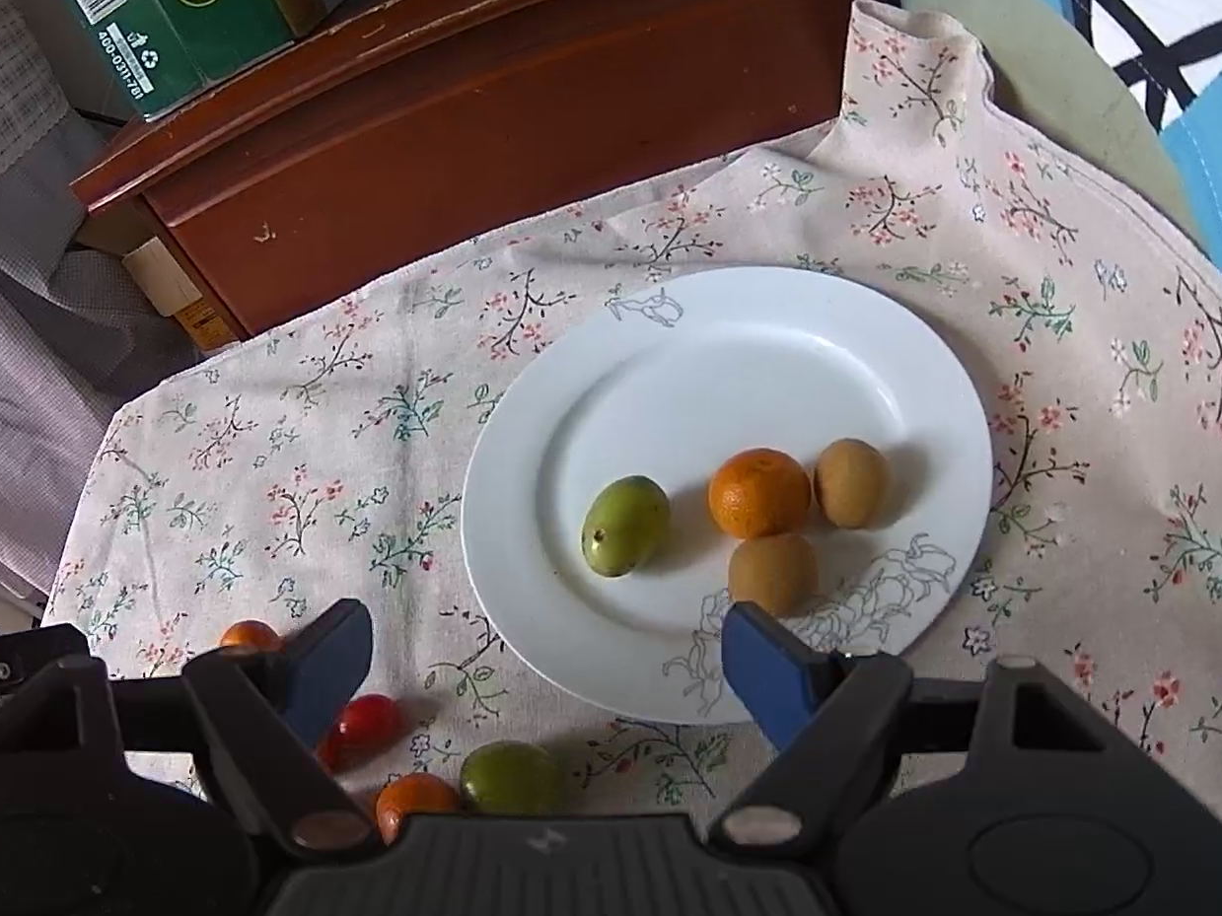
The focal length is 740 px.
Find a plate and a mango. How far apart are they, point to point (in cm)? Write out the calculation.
Plate: pixel (930, 369), depth ≈ 25.7 cm
Mango: pixel (623, 524), depth ≈ 25.1 cm
Offset across the image ≈ 13.5 cm
Depth offset = 25.7 - 25.1 = 0.6 cm
Distance = √(offset across the image² + depth offset²) = √(13.5² + 0.6²) = 13.5 cm
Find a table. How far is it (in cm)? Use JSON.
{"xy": [1147, 468], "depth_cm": 20.2}
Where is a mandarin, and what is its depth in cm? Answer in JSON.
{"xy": [759, 492], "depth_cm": 23.3}
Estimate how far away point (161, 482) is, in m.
0.42
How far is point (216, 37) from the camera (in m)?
0.31
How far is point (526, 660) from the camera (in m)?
0.25
